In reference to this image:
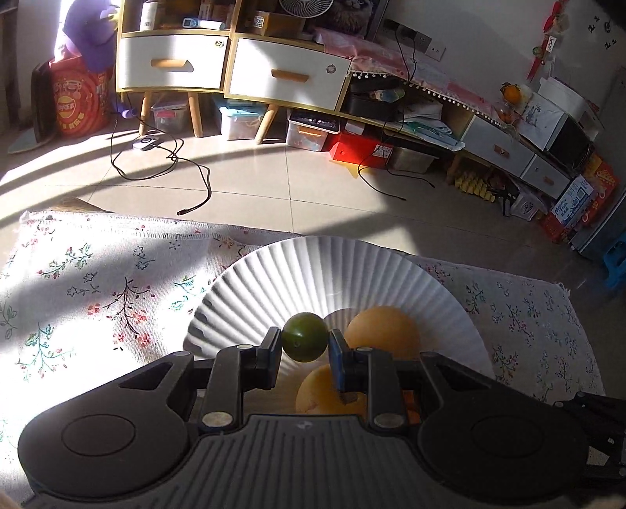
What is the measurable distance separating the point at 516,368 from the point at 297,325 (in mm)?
249

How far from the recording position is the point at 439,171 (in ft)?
4.03

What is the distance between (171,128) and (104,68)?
38.4 centimetres

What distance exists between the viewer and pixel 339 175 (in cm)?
97.7

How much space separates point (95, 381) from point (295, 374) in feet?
0.42

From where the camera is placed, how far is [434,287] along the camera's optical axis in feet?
0.70

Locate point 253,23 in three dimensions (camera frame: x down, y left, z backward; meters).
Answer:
(-0.739, 0.153, -0.640)

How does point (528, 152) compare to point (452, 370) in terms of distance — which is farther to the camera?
point (528, 152)

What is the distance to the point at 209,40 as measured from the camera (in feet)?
2.07

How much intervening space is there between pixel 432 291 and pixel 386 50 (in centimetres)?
96.0

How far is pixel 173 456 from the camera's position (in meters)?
0.05

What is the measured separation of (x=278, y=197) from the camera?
814 millimetres

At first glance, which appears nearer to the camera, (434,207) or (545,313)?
(545,313)

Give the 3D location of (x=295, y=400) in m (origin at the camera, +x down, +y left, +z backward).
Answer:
(0.078, 0.005, -0.160)

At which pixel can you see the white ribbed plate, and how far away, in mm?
(313, 274), 203 mm

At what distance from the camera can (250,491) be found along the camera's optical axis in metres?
0.04

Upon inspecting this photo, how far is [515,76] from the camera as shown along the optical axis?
2.993 ft

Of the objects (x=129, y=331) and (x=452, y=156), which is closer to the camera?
(x=129, y=331)
